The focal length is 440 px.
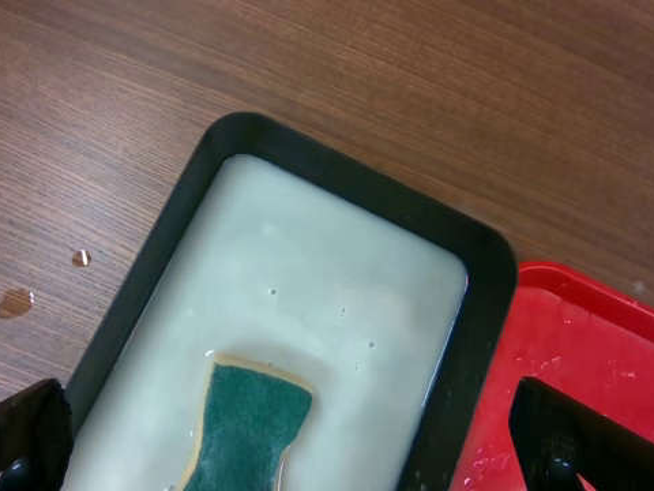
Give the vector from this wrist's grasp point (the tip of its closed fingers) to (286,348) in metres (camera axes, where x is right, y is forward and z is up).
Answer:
(-0.015, 0.159, -0.025)

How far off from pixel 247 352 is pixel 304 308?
0.041m

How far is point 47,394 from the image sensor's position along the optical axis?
8.4cm

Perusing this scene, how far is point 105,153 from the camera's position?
0.257m

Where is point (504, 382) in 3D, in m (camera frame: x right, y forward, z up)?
(0.107, 0.276, -0.083)

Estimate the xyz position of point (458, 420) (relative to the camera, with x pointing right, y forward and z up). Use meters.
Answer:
(0.067, 0.233, -0.090)

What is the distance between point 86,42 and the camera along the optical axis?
0.269 metres

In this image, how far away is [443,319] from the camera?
0.274 metres

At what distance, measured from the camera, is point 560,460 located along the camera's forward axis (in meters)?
0.083

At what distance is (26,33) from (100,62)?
0.049 meters

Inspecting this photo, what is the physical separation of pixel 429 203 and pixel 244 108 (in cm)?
13.1

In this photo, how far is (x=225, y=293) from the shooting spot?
0.253m

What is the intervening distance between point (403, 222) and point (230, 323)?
0.121 meters

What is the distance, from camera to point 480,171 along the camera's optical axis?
0.306 m

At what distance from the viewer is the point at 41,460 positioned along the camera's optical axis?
0.267ft

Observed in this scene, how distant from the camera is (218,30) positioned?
290 millimetres

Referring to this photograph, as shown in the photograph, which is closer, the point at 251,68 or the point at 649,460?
the point at 649,460

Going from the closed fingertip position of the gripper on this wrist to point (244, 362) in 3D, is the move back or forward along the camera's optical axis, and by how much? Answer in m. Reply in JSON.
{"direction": "forward", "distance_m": 0.152}

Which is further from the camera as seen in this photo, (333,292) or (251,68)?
(251,68)

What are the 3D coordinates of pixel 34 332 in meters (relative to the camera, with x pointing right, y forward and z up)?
(-0.161, 0.229, -0.048)

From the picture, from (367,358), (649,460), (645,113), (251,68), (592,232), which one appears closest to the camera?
(649,460)

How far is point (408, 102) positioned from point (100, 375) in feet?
0.833

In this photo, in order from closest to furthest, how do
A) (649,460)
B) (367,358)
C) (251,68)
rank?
(649,460) < (367,358) < (251,68)

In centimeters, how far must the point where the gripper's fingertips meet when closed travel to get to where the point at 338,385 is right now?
16.7

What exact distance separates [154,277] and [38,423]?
6.49 inches

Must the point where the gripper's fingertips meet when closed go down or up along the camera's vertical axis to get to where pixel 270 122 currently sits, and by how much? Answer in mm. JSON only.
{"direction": "up", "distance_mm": 101}

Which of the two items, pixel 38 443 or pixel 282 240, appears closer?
pixel 38 443
